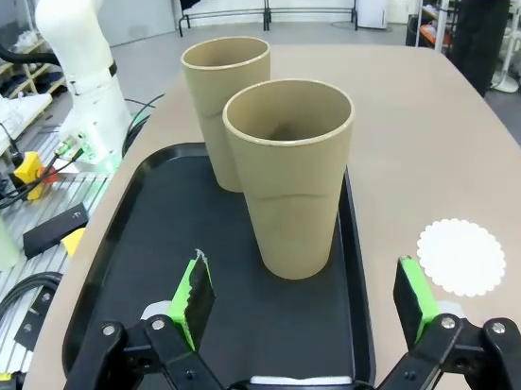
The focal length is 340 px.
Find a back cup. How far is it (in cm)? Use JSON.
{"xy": [212, 107], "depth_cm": 30.7}
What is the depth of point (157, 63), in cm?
293.9
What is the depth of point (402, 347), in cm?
24.5
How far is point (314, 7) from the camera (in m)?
3.607
